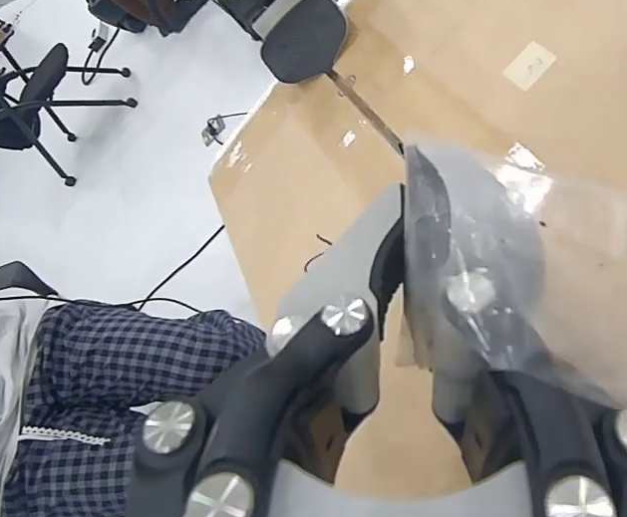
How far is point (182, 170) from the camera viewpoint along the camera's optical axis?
204.9 cm

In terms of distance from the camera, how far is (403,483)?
0.18 metres

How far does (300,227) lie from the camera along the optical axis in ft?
0.87

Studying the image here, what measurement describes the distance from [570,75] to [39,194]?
3289 mm

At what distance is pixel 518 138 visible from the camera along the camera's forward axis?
18.0cm

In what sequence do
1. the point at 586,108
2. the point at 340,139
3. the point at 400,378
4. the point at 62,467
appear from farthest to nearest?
1. the point at 62,467
2. the point at 340,139
3. the point at 400,378
4. the point at 586,108

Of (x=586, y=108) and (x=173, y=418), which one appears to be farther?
(x=586, y=108)

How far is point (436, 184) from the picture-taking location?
10.2 centimetres

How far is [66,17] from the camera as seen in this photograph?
3.73 m

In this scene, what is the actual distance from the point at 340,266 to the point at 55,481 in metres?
0.87

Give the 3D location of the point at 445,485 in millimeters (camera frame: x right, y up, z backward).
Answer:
(44, -80, -171)

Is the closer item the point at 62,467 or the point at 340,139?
the point at 340,139

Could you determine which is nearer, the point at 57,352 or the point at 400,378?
the point at 400,378

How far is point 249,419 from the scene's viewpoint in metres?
0.07

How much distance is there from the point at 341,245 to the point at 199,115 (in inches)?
85.39

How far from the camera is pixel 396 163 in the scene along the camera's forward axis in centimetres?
22.4

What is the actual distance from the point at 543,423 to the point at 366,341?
33mm

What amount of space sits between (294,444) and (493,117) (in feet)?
0.53

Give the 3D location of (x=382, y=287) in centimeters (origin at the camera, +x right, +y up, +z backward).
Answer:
(1.3, -0.6, -10.1)

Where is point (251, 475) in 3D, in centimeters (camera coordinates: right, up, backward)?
(-0.8, -2.7, -6.6)

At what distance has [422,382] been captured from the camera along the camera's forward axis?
0.19 metres

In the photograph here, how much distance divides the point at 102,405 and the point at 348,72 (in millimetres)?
789

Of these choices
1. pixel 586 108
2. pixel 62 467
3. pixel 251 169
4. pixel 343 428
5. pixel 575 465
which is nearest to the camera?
pixel 575 465
